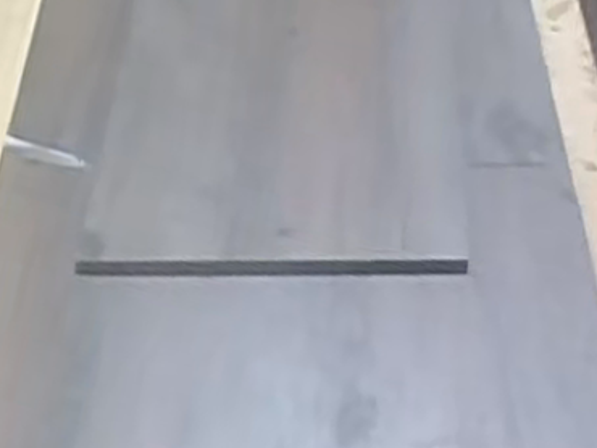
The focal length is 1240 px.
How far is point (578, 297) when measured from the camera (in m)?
0.730

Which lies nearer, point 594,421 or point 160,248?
point 594,421

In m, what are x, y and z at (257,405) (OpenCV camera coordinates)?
(-0.022, 0.098, 0.678)

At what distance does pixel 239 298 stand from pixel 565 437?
20.2cm

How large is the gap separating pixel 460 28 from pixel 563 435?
0.342m

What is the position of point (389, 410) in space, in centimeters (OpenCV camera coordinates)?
(4.9, 9.9, 67.3)

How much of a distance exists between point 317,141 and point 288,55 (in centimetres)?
8.6

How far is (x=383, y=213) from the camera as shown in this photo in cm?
76.5

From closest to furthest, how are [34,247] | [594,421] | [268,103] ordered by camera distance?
1. [594,421]
2. [34,247]
3. [268,103]

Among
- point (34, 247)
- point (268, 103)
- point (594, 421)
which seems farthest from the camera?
point (268, 103)

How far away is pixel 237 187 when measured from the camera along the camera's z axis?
788 millimetres

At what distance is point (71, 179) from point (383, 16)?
0.259m

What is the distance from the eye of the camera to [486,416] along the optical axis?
67.3cm

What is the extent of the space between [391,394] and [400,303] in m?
0.066

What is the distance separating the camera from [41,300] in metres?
0.728

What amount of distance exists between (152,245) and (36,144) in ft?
0.439

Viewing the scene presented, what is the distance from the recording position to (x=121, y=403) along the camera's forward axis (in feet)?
2.211

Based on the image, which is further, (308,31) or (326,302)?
(308,31)

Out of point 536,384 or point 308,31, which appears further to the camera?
point 308,31

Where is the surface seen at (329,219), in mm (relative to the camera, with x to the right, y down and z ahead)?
(19, -3, 765)

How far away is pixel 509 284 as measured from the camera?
28.88 inches

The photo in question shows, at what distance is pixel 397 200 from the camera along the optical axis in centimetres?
77.4

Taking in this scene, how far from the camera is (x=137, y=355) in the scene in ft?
2.301
